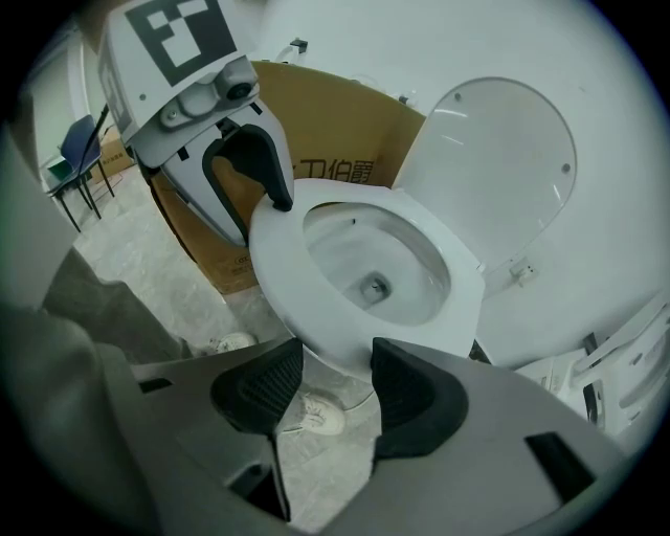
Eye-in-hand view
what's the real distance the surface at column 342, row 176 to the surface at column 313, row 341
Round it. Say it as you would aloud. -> Forty-six centimetres.
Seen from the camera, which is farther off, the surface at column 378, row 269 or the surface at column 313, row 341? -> The surface at column 378, row 269.
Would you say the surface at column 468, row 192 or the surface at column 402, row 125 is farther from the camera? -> The surface at column 402, row 125.
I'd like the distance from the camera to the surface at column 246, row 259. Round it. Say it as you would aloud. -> Forty-seven centimetres.
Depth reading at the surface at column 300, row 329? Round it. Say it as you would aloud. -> Ten centimetres.
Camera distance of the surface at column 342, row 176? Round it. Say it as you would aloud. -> Forty-three centimetres.
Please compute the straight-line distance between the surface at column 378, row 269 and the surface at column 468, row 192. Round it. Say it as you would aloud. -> Thirty-two centimetres.
